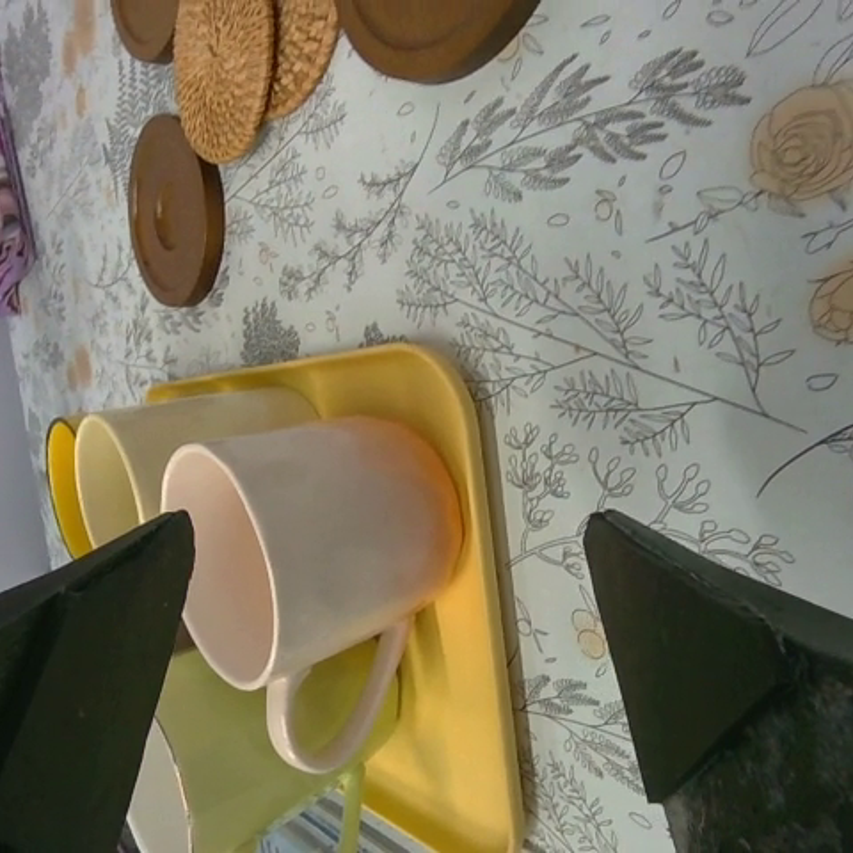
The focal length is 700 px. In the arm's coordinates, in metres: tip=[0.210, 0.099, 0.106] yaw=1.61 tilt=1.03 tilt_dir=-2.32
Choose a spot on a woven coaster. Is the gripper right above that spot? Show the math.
Woven coaster: pixel (223, 36)
Spot straight below the gripper: (641, 448)
Gap right in the picture ≈ -0.220 m
Gap up in the picture ≈ 0.164 m
Picture right, in the arm's axes = (cos(yaw), sin(yaw)) = (cos(1.61), sin(1.61)) = (-0.039, 0.999)
Picture up, in the arm's axes = (-sin(yaw), cos(yaw)) = (-0.999, -0.039)
Move = gap right × picture right + gap up × picture up = -0.220 × (-0.039, 0.999) + 0.164 × (-0.999, -0.039) = (-0.155, -0.226) m
Target = tip + move = (0.210, 0.099) + (-0.155, -0.226) = (0.055, -0.127) m
Length of the move = √((-0.155)² + (-0.226)²) = 0.274 m
Lined up (within 0.02 m)? 0.274 ≥ 0.02, so no
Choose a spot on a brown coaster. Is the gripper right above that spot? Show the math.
Brown coaster: pixel (176, 208)
Spot straight below the gripper: (641, 448)
Gap right in the picture ≈ -0.294 m
Gap up in the picture ≈ 0.091 m
Picture right, in the arm's axes = (cos(yaw), sin(yaw)) = (cos(1.61), sin(1.61)) = (-0.039, 0.999)
Picture up, in the arm's axes = (-sin(yaw), cos(yaw)) = (-0.999, -0.039)
Move = gap right × picture right + gap up × picture up = -0.294 × (-0.039, 0.999) + 0.091 × (-0.999, -0.039) = (-0.079, -0.297) m
Target = tip + move = (0.210, 0.099) + (-0.079, -0.297) = (0.131, -0.198) m
Length of the move = √((-0.079)² + (-0.297)²) = 0.307 m
Lined up (within 0.02 m)? 0.307 ≥ 0.02, so no
